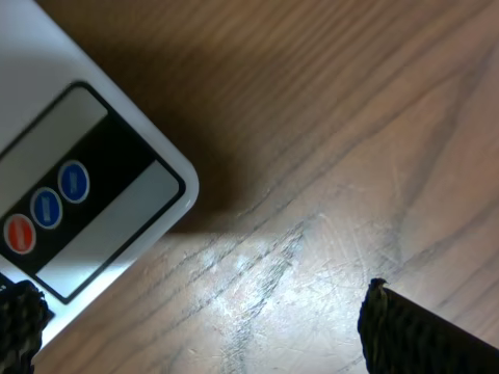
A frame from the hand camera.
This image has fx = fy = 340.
(1) Measure the width of the red button from the image. Give it in m.
Solution: 0.011
(2) The red button — real length, in m?
Solution: 0.015
